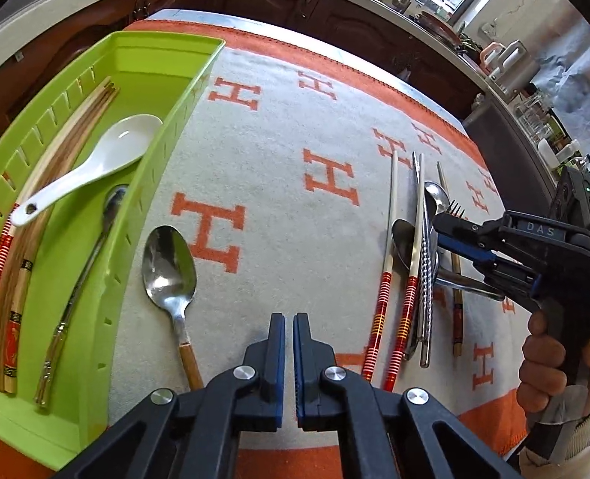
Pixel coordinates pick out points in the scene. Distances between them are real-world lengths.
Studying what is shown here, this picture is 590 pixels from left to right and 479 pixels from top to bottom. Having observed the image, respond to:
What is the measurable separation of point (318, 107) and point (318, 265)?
0.174 meters

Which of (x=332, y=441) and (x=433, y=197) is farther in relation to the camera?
(x=433, y=197)

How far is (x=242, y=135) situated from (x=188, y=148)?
0.146 ft

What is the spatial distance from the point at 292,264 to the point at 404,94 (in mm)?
391

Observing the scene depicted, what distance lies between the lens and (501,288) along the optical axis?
0.177 metres

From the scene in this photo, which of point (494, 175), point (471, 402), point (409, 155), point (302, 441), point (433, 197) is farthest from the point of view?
point (494, 175)

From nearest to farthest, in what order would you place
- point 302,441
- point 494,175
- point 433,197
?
point 302,441 → point 433,197 → point 494,175

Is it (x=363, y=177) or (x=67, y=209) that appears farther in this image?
(x=363, y=177)

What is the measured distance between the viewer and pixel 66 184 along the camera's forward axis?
9.8cm

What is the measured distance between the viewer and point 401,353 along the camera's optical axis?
0.501 feet

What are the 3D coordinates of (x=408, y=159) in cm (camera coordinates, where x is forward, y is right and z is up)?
(27.0, 12.9, 9.2)

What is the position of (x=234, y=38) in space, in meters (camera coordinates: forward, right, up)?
(0.272, -0.078, 0.273)

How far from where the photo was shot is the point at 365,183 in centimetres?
21.8

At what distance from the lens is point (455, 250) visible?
0.652ft

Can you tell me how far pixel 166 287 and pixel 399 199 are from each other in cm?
20.4

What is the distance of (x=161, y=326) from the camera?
11.5 cm

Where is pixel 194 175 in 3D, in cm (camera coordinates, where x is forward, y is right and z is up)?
(16.0, -6.5, 4.3)

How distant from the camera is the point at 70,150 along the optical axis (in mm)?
125

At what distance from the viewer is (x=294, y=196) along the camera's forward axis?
0.182 metres

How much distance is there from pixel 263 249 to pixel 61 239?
126 millimetres

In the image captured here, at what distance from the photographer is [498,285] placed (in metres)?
0.180

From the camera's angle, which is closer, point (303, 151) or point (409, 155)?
point (303, 151)

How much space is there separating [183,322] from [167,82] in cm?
20.8
